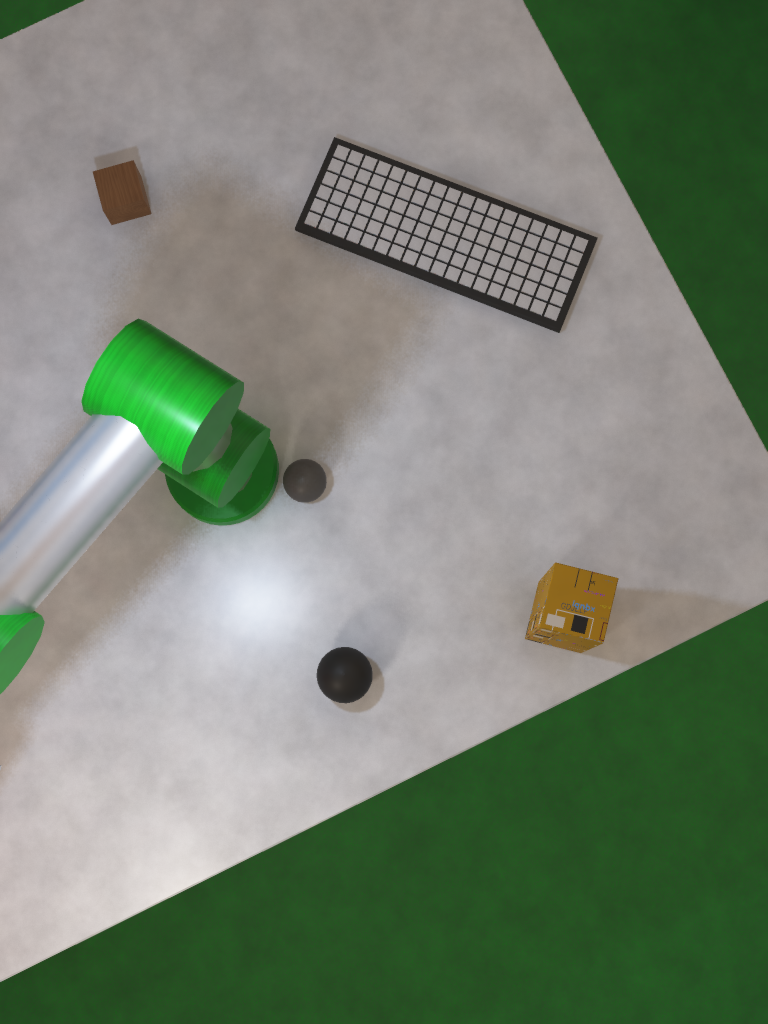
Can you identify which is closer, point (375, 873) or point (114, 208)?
point (114, 208)

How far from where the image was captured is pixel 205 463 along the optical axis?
152.6 cm

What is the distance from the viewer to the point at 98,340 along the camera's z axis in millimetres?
1817

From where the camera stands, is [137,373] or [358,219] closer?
[137,373]

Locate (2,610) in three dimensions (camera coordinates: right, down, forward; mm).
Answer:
(-359, 93, 1361)

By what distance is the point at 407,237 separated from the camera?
181.1 centimetres

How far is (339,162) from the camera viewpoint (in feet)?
5.994

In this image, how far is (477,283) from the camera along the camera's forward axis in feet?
5.905

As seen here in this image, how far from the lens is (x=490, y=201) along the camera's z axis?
181.8 centimetres

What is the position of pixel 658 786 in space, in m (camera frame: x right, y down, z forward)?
(0.489, 0.489, 2.573)

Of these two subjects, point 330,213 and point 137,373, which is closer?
point 137,373

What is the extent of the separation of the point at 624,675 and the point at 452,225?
1084mm

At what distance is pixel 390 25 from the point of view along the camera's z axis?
6.137 feet

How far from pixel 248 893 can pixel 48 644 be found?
3.165 ft

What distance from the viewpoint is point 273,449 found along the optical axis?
1759 mm

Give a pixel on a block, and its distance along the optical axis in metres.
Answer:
[122,192], 1.789 metres

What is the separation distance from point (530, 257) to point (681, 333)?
211 millimetres

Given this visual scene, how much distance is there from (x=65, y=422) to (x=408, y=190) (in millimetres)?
519
